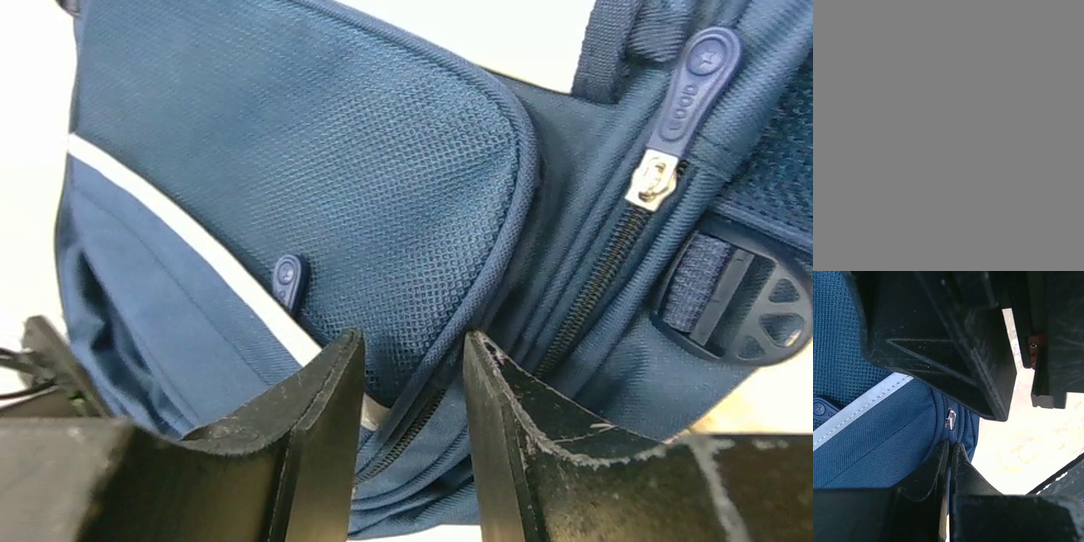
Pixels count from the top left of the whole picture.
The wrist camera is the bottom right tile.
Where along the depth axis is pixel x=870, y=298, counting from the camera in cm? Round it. 7
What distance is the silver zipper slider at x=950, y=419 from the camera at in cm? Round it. 16
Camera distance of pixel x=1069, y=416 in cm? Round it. 25
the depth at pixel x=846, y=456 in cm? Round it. 15
